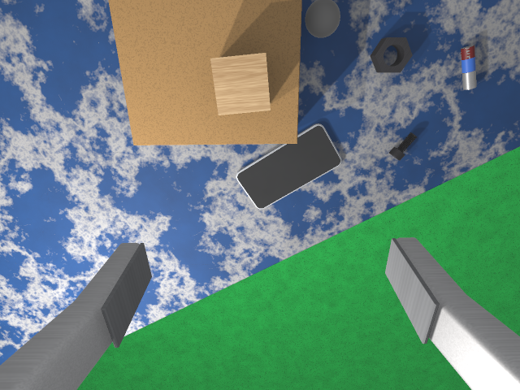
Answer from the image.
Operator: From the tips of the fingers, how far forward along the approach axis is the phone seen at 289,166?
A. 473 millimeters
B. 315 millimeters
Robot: B
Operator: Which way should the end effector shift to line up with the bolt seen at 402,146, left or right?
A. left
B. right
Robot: B
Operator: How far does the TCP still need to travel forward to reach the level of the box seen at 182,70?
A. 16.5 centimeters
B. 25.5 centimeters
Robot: B
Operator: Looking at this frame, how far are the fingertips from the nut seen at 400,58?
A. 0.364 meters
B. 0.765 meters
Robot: A
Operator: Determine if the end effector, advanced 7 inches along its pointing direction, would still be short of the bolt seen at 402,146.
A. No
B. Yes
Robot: B
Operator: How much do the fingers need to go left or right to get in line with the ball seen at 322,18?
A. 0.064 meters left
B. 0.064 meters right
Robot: B
